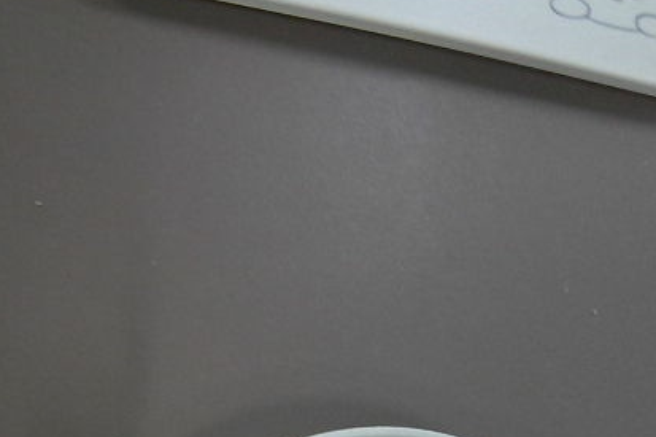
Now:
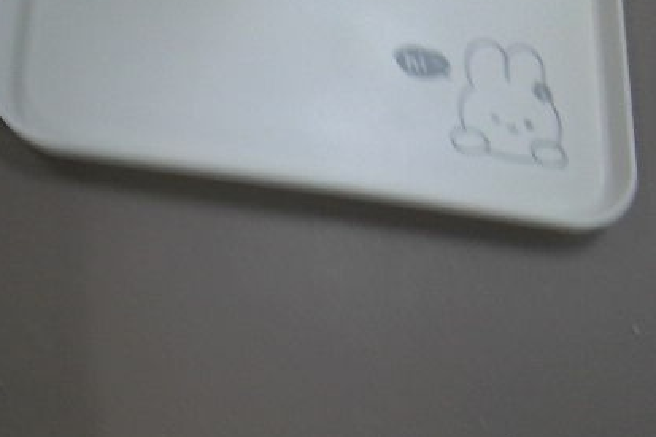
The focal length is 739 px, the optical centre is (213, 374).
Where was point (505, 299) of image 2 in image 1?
[606, 171]
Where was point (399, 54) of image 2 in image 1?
out of view
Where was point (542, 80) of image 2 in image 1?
out of view
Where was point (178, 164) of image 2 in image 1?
[260, 7]
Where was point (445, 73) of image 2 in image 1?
out of view
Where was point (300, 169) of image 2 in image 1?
[391, 19]
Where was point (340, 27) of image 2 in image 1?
out of view
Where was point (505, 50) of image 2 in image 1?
out of view
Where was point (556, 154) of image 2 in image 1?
out of view
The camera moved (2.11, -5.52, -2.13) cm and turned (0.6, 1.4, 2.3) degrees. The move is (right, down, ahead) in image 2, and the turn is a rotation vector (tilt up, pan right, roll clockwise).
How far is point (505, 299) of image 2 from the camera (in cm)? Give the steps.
In image 1: (606, 171)
Lens distortion: small
With the camera's turn undone = (606, 171) rotated by (-0.6, -1.4, -2.3) degrees = (574, 167)
Disparity in y = 167 - 299 = -132 px
Pixels from centre = 167 - 374 = -207 px
Depth = (focal length * move down - pixels from centre * move ahead) / disparity = (739 * (-5.52) - (-207) * (-2.13)) / (-132) = (-4079.28 - 440.91) / (-132) = -4520.19 / (-132) = 34.2 cm
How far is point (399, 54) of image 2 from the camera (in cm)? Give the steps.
In image 1: out of view, so can't triangulate
Depth: about 36.1 cm
